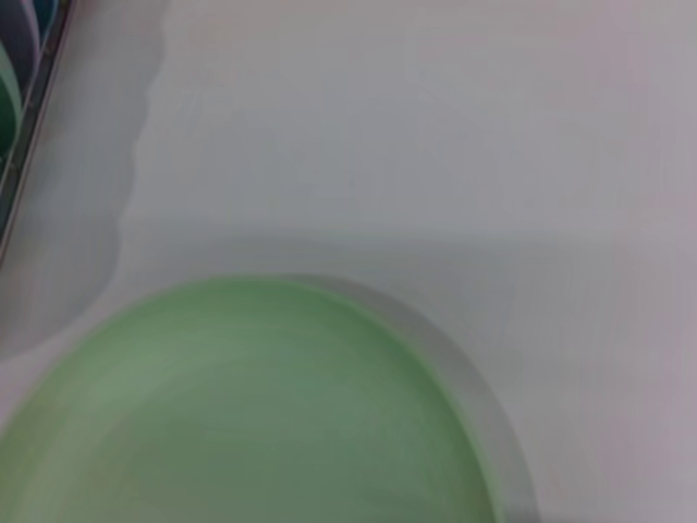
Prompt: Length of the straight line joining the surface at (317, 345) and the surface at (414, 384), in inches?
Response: 1.8in

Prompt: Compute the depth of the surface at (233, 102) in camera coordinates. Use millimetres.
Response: 351mm

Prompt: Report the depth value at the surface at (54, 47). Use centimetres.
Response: 37.9cm

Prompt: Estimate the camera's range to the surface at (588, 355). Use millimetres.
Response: 275mm

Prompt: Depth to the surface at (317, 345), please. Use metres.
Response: 0.291m

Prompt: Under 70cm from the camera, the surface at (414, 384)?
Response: yes

